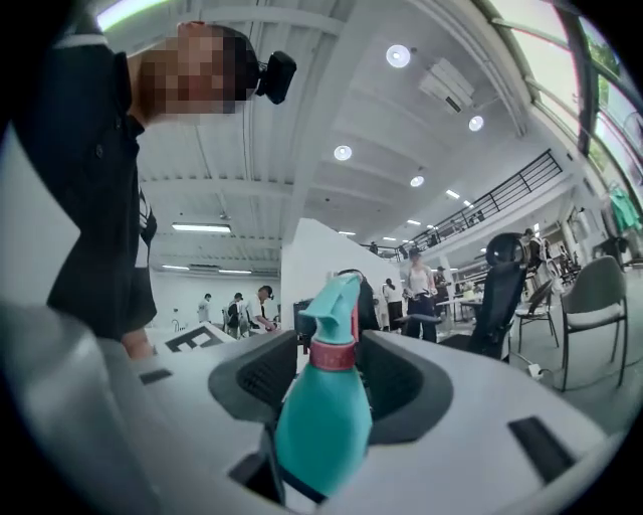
Which is further off, the pink collar at (333,353) or the spot at pixel (266,371)? (Use NOT_FOUND if it's out of view.)
=> The pink collar at (333,353)
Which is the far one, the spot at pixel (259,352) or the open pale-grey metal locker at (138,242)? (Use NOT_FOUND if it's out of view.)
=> NOT_FOUND
Is the distance from the camera to the spot at pixel (432,329) greater than the distance to the spot at pixel (361,320)? Write 1 for yes and 0 for no.
=> 0
